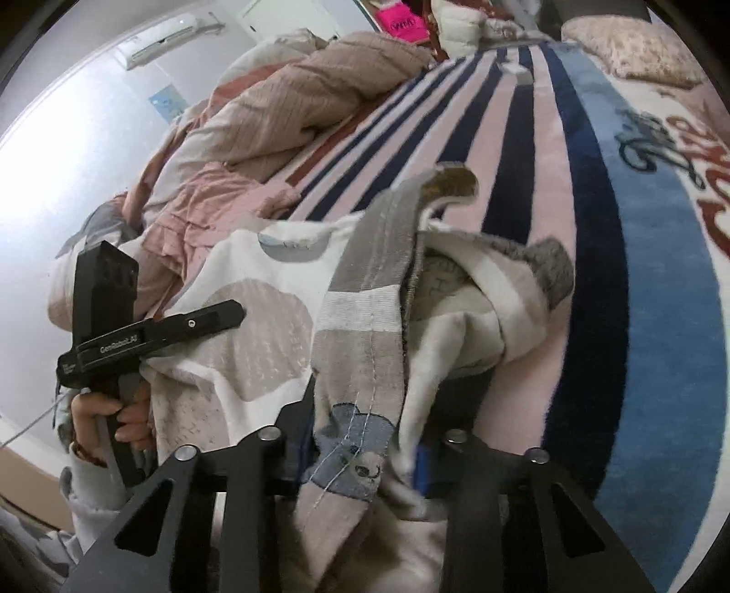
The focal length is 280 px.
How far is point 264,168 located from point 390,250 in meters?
0.561

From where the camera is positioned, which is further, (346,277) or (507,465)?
(346,277)

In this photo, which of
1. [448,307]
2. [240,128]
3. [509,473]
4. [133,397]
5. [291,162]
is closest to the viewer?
[509,473]

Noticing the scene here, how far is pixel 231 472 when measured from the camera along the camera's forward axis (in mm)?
59

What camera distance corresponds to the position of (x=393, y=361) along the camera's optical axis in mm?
80

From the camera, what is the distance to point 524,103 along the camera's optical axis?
0.235m

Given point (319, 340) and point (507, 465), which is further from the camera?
point (319, 340)

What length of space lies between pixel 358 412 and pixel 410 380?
18 millimetres

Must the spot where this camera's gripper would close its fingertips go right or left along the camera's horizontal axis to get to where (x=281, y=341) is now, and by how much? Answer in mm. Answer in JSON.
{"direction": "left", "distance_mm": 49}

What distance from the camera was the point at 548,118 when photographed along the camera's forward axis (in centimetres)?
19.4

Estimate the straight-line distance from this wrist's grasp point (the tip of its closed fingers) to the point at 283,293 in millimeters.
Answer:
93

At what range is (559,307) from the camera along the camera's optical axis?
11.1cm

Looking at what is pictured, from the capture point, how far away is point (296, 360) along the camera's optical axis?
0.517 ft

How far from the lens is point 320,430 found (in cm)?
7.9

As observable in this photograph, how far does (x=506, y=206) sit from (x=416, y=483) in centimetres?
17.5

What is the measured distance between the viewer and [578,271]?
0.113 m

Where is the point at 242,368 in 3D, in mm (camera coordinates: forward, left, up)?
(164, 73, -36)

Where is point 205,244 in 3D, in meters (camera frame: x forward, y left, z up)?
(0.376, 0.233, 0.100)

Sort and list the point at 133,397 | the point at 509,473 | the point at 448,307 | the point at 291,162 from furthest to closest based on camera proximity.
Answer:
the point at 291,162 > the point at 133,397 > the point at 448,307 > the point at 509,473

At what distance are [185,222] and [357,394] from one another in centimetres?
50.8

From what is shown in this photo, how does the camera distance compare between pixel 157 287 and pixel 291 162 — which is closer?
pixel 157 287

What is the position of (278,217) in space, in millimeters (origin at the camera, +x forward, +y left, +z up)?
(342, 105, 120)

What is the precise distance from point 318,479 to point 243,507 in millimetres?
24

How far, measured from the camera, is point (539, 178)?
0.527ft

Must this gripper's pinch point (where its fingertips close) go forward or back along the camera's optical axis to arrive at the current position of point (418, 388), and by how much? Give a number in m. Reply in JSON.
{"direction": "back", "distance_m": 0.051}

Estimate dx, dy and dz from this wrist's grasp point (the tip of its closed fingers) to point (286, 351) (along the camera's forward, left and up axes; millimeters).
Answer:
(34, 44, 12)

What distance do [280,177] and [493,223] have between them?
1.546ft
